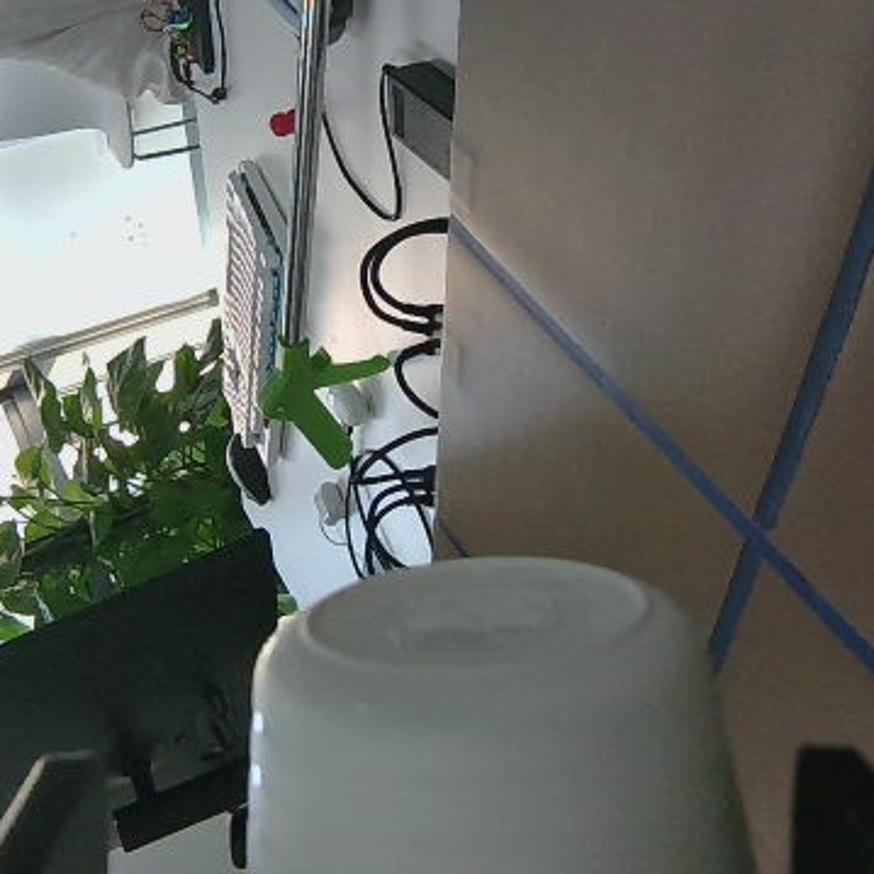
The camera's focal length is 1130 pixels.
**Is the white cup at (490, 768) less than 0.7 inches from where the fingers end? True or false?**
false

